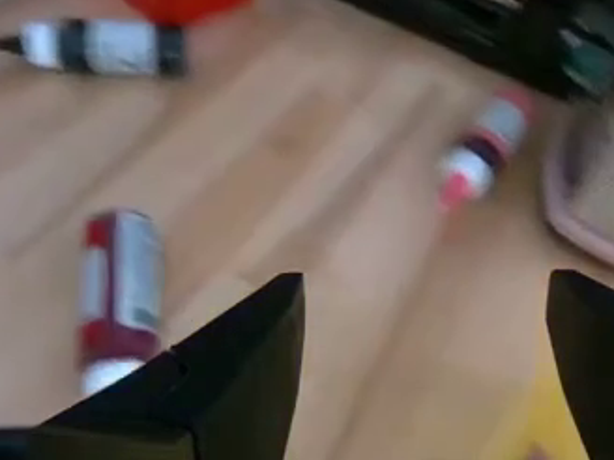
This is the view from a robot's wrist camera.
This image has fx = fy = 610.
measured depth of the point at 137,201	36 centimetres.
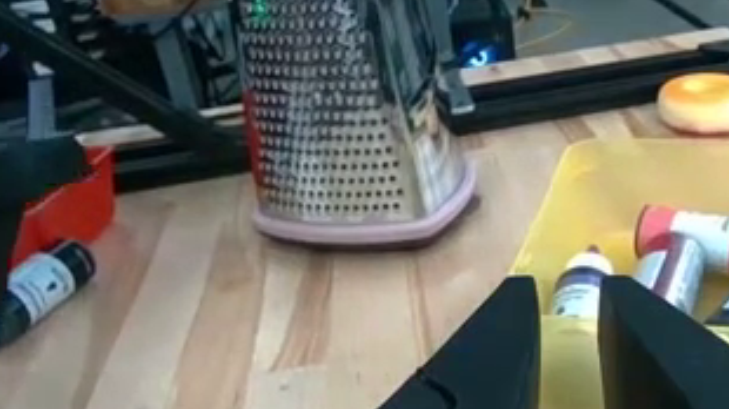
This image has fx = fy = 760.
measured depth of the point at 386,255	53 centimetres.
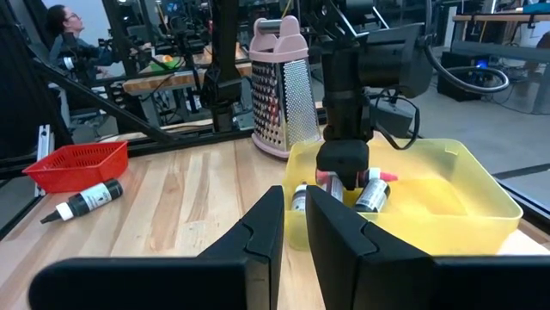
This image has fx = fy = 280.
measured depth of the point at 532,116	252 centimetres.
